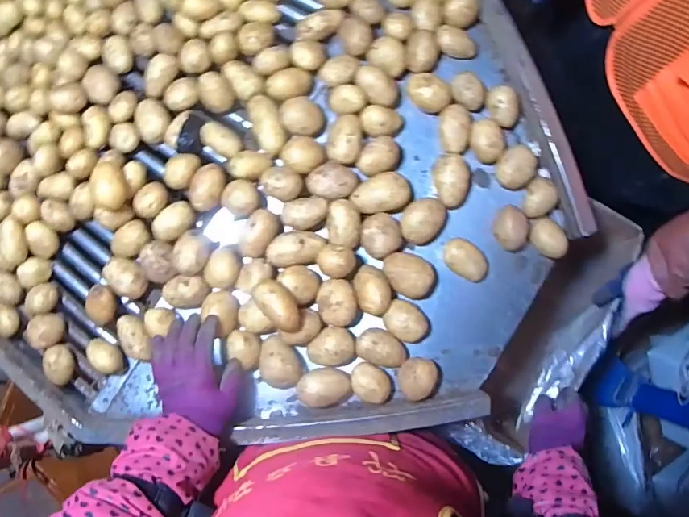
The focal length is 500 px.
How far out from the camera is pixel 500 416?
84.9 cm

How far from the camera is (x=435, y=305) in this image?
0.65m

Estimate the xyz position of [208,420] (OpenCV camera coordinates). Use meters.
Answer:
(-0.151, 0.191, 0.541)

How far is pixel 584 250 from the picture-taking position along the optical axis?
819 mm

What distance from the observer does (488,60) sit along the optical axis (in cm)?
65.9

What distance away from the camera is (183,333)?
58.2cm

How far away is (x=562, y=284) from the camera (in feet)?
2.81

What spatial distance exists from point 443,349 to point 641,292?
0.981 feet

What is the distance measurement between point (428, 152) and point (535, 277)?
0.23m

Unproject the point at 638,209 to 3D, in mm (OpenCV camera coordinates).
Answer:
(565, -75, 825)

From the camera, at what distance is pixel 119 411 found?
635 millimetres

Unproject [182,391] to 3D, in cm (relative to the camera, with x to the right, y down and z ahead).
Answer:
(-18.8, 16.2, 55.6)

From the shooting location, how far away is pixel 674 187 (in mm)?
653

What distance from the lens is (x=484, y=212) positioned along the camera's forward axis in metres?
0.66

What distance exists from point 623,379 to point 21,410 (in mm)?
1267
